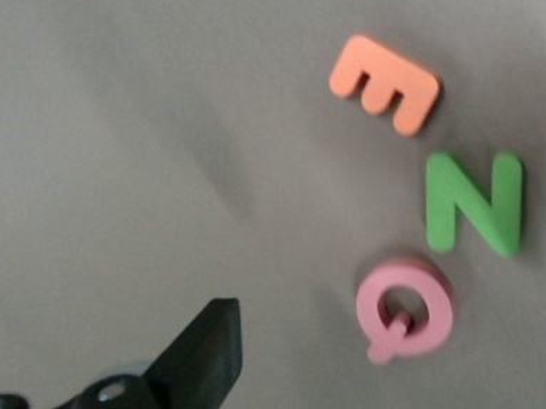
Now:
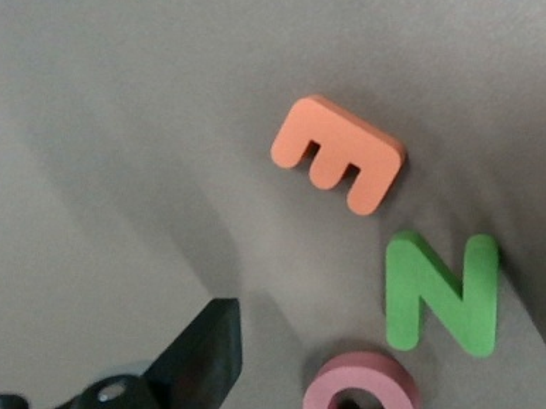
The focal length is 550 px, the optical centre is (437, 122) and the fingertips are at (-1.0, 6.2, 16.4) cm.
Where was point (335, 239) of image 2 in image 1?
[383, 158]
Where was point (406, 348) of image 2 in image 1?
[444, 250]
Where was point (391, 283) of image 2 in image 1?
[430, 195]
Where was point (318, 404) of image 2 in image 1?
[370, 299]
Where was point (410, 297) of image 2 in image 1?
[447, 206]
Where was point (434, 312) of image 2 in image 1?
[468, 217]
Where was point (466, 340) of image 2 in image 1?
[495, 242]
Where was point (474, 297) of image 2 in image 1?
[501, 205]
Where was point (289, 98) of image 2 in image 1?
[341, 36]
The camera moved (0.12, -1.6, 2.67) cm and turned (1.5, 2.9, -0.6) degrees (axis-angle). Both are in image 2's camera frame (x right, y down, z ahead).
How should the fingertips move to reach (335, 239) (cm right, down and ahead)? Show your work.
Match in image 1: (383, 158)
Lens distortion: small
With the camera's turn undone = (383, 158) rotated by (-1.5, -2.9, 0.6) degrees = (354, 172)
Parallax in y = 172 − 239 = -67 px
Pixels from centre = 172 − 122 = 50 px
Depth = (focal length × move down − pixels from centre × move ahead) ÷ parallax = (550 × (-1.6) − 50 × 2.67) ÷ (-67) = (-880 − 133.5) ÷ (-67) = -1013.5 ÷ (-67) = 15.1 cm
Right of the camera = (x − centre x) × depth ÷ focal length = (335 − 437) × 15.1 ÷ 550 = -2.8 cm
Down from the camera = (y − centre y) × depth ÷ focal length = (239 − 122) × 15.1 ÷ 550 = 3.2 cm
From the fingertips = (right, down, depth) − fingertips = (-2.8, 3.2, 15.1) − (-1.0, 6.2, 16.4) = (-1.8, -3.0, -1.3) cm
Between the fingers? no
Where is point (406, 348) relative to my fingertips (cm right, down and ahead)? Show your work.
Match in image 1: (444, 250)
Lens distortion: small
With the camera's turn undone = (444, 250) rotated by (-1.5, -2.9, 0.6) degrees = (415, 265)
Parallax in y = 265 − 348 = -83 px
Pixels from centre = 265 − 122 = 143 px
Depth = (focal length × move down − pixels from centre × move ahead) ÷ parallax = (550 × (-1.6) − 143 × 2.67) ÷ (-83) = (-880 − 381.81) ÷ (-83) = -1261.81 ÷ (-83) = 15.2 cm
Right of the camera = (x − centre x) × depth ÷ focal length = (406 − 437) × 15.2 ÷ 550 = -0.9 cm
Down from the camera = (y − centre y) × depth ÷ focal length = (348 − 122) × 15.2 ÷ 550 = 6.2 cm
From the fingertips = (right, down, depth) − fingertips = (-0.9, 6.2, 15.2) − (-1.0, 6.2, 16.4) = (0.1, 0.0, -1.2) cm
Between the fingers? yes
